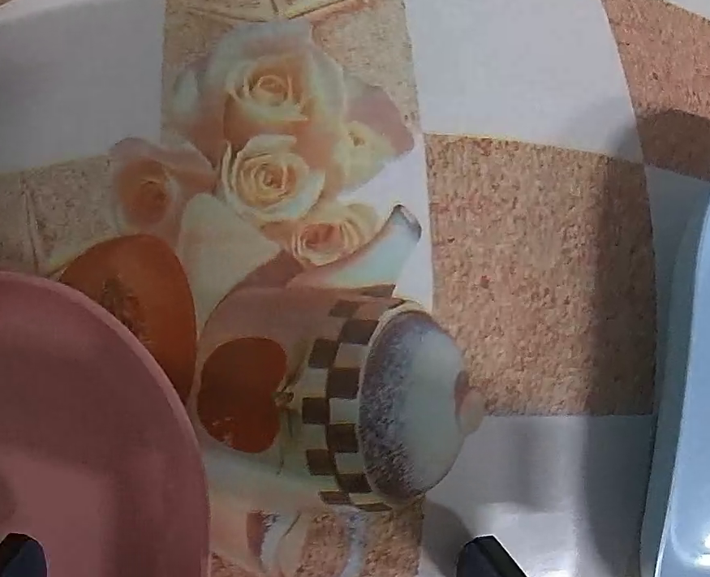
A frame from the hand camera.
How far does the spot at column 107, row 560 lie from the point of view of this shot?
A) 15.2 centimeters
B) 10.5 centimeters
C) 7.3 centimeters
D) 21.9 centimeters
-> B)
Any idea how far the spot at column 618, row 485 is from the spot at column 107, row 560?
A) 23.0 centimeters
B) 13.8 centimeters
C) 38.3 centimeters
-> B)
How far off is the spot at column 33, row 475 from whoever took this picture?
A) 5.0 centimeters
B) 10.6 centimeters
-> B)
In this picture, how far from the camera is the spot at column 158, row 46?
A) 12.6 centimeters
B) 51.4 centimeters
C) 25.5 centimeters
-> A)
Please determine how far apart the spot at column 158, row 46 and the spot at column 33, row 475 are.
A) 12.4 centimeters
B) 25.0 centimeters
-> A)
Q: distance between the spot at column 75, row 208 and the spot at column 544, row 523?
A) 10.6 centimeters
B) 7.6 centimeters
C) 14.9 centimeters
-> C)
What's the depth to the spot at column 544, row 523?
A) 8.0 centimeters
B) 5.5 centimeters
C) 3.8 centimeters
D) 11.6 centimeters
-> D)
